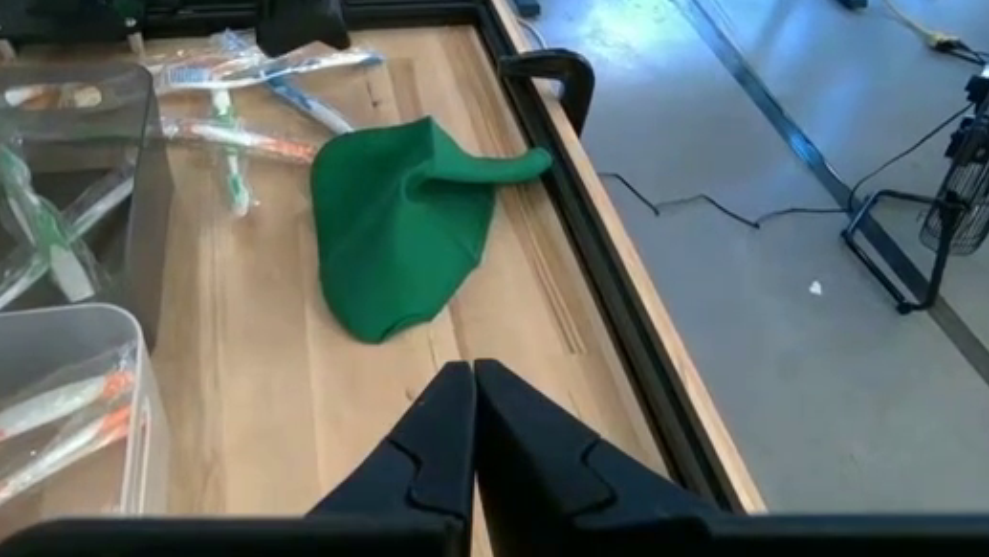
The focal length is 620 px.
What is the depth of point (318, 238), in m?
0.42
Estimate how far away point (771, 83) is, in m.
2.27
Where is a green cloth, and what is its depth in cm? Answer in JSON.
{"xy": [402, 190], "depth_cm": 37.3}
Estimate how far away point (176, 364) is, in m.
0.35
